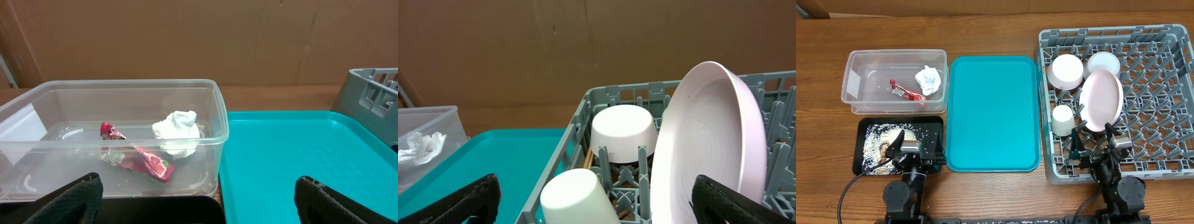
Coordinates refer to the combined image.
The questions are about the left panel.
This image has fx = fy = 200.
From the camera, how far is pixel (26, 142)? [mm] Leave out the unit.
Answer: 223
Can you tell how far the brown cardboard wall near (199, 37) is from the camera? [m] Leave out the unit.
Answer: 0.556
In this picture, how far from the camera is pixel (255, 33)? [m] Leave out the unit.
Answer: 0.551
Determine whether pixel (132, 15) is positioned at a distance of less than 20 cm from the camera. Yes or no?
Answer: No.
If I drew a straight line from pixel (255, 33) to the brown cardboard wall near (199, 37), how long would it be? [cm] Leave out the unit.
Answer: 15.5
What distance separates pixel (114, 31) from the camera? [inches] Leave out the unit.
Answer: 21.6
